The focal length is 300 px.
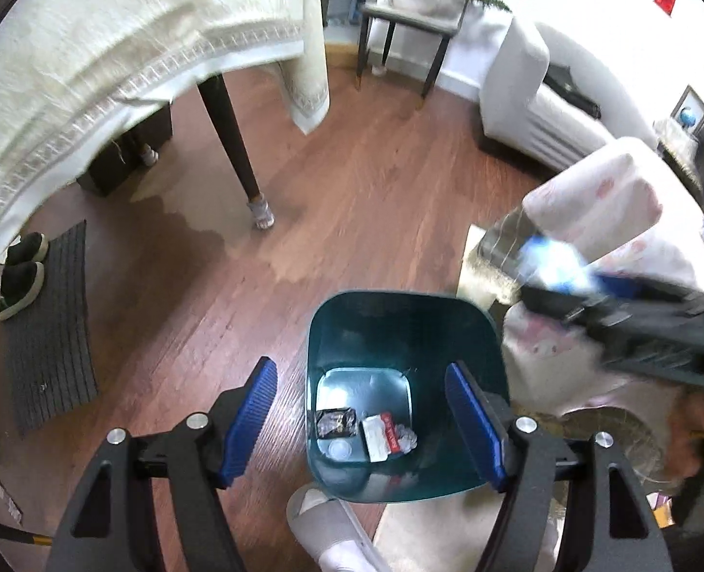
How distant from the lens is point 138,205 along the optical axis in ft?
2.232

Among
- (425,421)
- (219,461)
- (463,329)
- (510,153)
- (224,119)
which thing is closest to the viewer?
(219,461)

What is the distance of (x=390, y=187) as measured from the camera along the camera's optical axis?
2.724 ft

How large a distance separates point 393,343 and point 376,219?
1.272 ft

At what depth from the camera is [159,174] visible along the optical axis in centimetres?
74.7

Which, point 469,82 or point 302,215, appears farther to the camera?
point 469,82

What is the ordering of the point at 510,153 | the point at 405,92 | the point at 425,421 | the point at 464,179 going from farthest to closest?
the point at 405,92
the point at 510,153
the point at 464,179
the point at 425,421

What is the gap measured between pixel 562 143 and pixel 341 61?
3.882ft

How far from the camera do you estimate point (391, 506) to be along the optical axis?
0.434 meters

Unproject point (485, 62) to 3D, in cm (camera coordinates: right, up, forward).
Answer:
(69.9, 119.0, 113.0)

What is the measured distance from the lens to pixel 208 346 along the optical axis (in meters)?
0.539

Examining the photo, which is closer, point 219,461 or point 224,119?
point 219,461

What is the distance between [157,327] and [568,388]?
69.9 cm

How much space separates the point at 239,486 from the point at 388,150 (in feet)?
3.325

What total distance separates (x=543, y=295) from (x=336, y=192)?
0.723 m

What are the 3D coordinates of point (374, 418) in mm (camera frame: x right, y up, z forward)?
(39, -229, 476)

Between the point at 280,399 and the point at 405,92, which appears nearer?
the point at 280,399

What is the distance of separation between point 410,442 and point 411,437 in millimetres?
10

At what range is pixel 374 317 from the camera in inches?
15.09

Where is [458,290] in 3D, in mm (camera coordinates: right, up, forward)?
(255, -12, 683)

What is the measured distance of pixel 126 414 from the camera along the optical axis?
1.418 ft

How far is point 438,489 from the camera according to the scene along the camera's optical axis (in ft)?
0.825

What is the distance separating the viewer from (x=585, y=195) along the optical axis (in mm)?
261
